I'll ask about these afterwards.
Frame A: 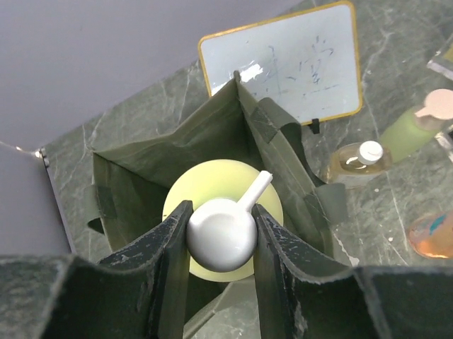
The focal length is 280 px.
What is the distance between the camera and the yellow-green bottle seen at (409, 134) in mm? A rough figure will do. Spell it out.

Four hundred thirty-eight millimetres

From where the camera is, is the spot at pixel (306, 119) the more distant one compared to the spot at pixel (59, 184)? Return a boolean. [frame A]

False

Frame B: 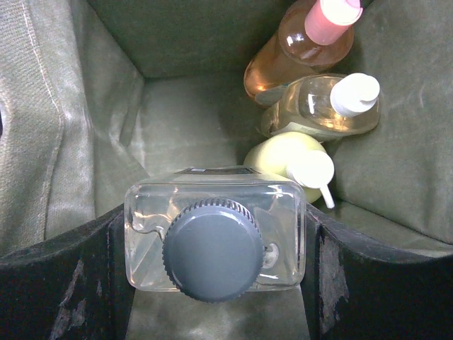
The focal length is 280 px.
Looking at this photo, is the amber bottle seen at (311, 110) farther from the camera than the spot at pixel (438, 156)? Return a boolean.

True

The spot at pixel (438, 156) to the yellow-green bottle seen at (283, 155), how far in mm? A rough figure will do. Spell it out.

One hundred eighteen millimetres

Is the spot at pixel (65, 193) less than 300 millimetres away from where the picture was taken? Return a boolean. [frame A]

False

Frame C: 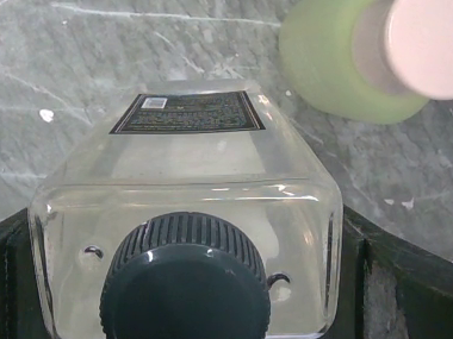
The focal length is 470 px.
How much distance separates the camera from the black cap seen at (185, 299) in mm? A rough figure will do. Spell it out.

Ninety-five millimetres

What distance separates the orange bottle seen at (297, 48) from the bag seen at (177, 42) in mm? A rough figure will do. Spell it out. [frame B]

One hundred twenty-seven millimetres

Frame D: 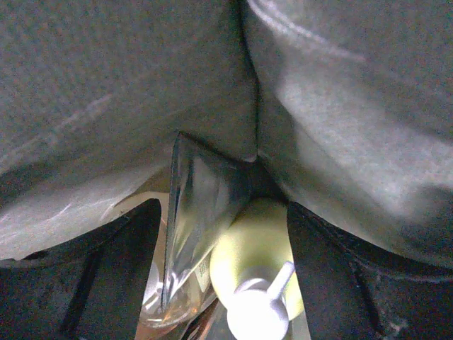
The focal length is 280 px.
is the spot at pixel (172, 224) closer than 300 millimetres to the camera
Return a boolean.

True

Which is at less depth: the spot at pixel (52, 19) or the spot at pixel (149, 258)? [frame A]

The spot at pixel (149, 258)

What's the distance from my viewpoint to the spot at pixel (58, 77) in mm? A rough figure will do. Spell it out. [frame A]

Five hundred fifty-six millimetres

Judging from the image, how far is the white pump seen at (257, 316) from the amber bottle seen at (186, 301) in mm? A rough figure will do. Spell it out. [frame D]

Sixty-three millimetres

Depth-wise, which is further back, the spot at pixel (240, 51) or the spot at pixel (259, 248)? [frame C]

The spot at pixel (240, 51)

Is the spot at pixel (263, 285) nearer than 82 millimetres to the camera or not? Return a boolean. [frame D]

False

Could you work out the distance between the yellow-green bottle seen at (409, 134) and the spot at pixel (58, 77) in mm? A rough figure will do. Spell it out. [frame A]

Six hundred fifty-six millimetres

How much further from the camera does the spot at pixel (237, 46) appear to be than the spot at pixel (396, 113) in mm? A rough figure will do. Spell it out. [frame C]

One hundred five millimetres

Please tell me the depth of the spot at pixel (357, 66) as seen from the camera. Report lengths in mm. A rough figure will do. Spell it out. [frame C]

Two hundred ten millimetres

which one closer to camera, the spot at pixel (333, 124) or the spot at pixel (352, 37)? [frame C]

The spot at pixel (352, 37)

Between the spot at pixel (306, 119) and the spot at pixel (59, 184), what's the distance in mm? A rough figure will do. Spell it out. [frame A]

Five hundred ninety-three millimetres

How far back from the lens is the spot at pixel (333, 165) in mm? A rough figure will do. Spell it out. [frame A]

Four hundred forty-three millimetres

